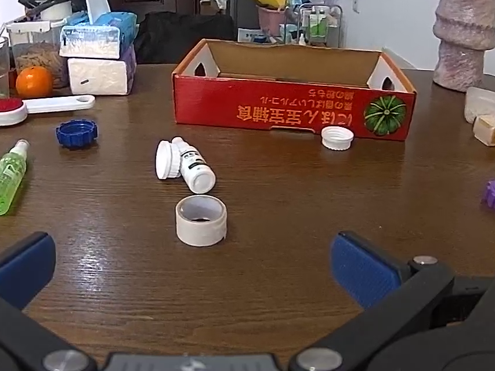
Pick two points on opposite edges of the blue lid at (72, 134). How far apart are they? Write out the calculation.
Physical span ≈ 5.4 cm
Edges: (55, 134), (97, 134)
Apparent span = 97 - 55 = 42 px
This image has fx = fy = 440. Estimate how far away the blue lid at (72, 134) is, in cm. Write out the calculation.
Distance = focal length × physical span / apparent span = 440 × 5.4 / 42 = 56.6 cm
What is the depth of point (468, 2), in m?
0.68
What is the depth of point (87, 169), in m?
0.50
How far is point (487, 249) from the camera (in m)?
0.34
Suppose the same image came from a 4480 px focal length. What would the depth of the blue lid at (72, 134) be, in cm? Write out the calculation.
Distance = focal length × physical span / apparent span = 4480 × 5.4 / 42 = 576.0 cm
